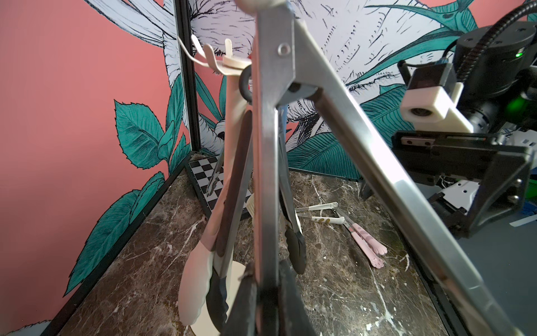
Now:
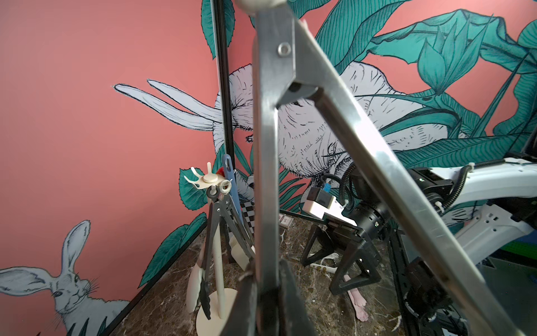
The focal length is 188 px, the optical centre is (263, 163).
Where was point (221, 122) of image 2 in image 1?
[175, 37]
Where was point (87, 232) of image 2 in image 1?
out of view
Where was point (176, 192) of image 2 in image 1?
[115, 140]
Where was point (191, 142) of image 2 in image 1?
[130, 57]
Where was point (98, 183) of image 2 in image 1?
out of view
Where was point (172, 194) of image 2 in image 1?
[107, 143]
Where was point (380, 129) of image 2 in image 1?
[389, 56]
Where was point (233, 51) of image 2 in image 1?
out of view
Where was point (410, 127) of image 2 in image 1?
[420, 54]
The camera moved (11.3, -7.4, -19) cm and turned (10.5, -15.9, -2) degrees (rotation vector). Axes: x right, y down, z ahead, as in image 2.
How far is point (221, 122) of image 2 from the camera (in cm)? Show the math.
In image 1: (175, 37)
Lens distortion: small, but non-square pixels can throw off triangulation
Estimated depth ≈ 87.7 cm
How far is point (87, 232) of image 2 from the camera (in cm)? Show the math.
In image 1: out of view, so can't triangulate
Estimated depth ≈ 45.0 cm
